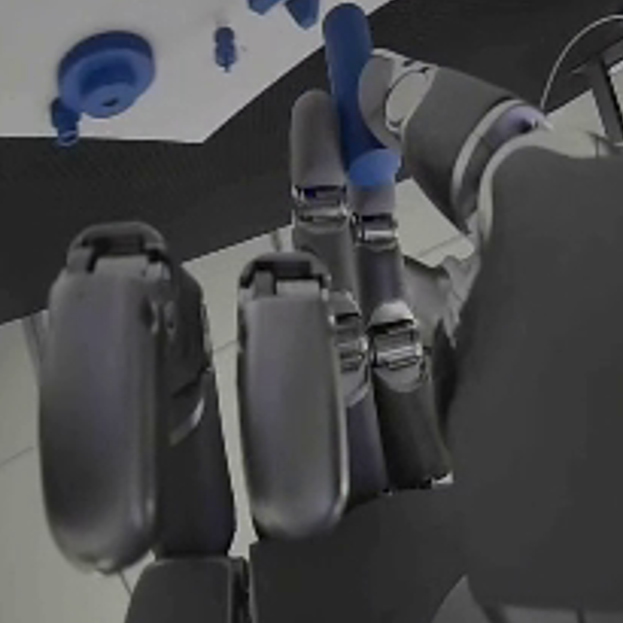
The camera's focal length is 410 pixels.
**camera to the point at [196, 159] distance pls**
18.2 inches.

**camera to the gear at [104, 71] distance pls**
8.8 inches.

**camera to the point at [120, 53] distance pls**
8.7 inches.

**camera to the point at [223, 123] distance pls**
15.9 inches.

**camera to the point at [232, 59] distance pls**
9.5 inches.

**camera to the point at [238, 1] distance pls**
9.0 inches.

